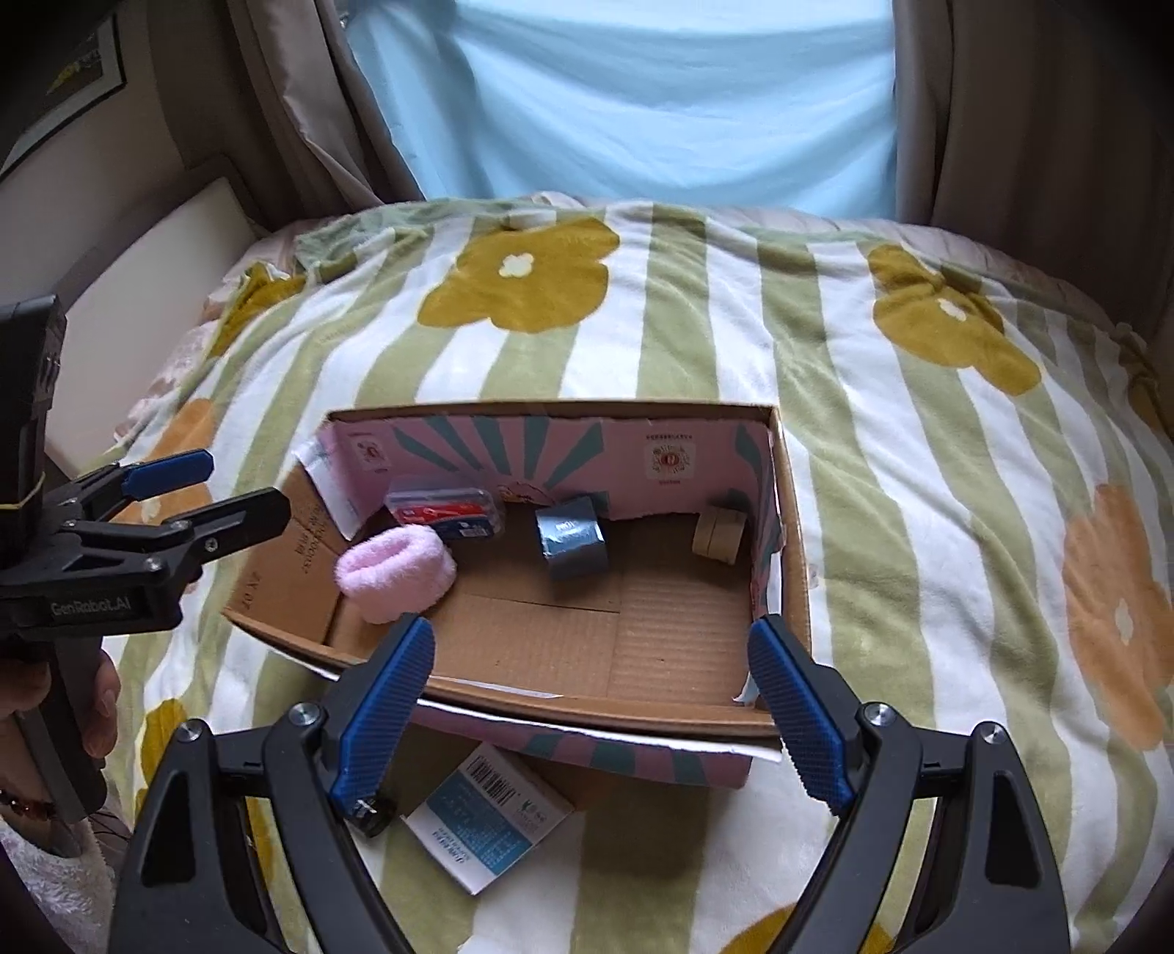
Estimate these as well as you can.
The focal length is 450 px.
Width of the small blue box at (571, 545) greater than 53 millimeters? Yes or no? No
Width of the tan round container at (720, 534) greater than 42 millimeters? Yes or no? No
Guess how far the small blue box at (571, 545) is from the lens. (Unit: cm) I'd say 28.0 centimeters.
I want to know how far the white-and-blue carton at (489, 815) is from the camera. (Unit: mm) Depth: 211 millimeters.
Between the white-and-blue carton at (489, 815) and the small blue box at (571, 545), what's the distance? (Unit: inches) It comes to 6.9 inches.
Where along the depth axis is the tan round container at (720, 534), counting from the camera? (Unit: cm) Roughly 27.1 centimeters from the viewpoint.
